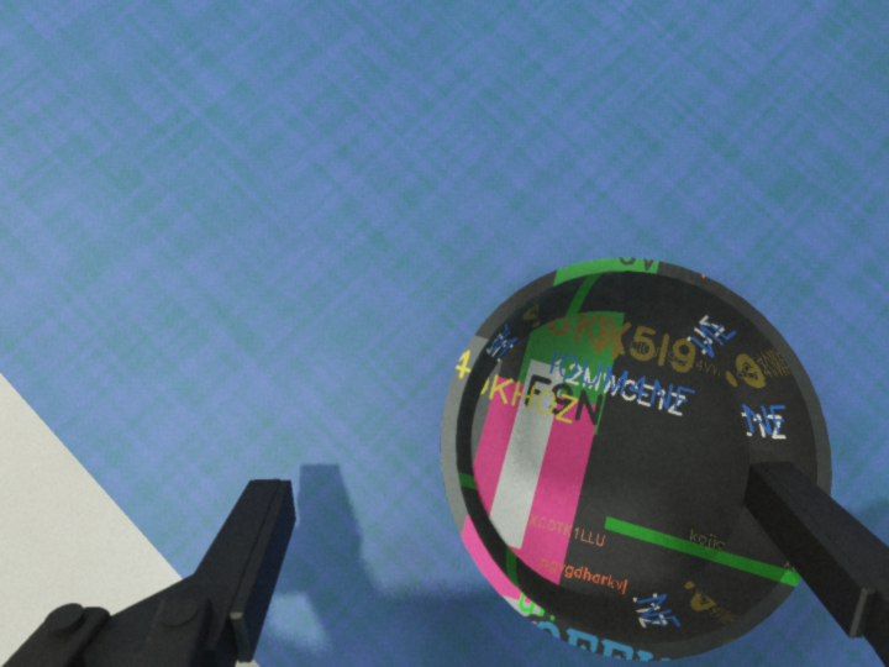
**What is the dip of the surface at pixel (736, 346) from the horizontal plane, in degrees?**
75

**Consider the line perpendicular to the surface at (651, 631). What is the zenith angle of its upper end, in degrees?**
83

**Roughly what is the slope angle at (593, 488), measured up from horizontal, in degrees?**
0

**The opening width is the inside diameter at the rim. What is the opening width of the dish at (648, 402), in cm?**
7.2

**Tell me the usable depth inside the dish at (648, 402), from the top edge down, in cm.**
1.7

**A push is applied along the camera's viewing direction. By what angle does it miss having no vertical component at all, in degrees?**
77

